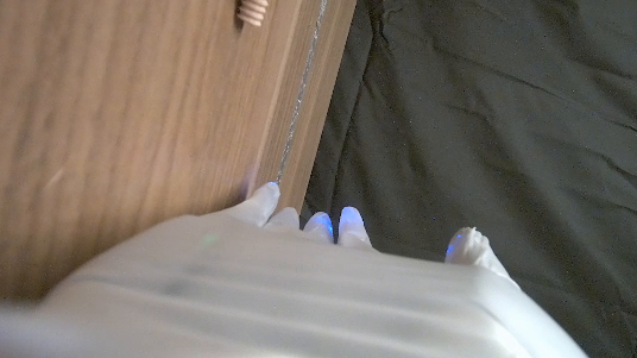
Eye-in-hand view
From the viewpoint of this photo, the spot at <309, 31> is 268 millimetres away.
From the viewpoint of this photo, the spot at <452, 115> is 539 millimetres away.
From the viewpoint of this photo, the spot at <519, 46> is 534 millimetres away.
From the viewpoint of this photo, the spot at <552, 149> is 528 millimetres away.
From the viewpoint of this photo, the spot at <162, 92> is 102 millimetres away.
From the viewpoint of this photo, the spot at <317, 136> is 498 millimetres away.
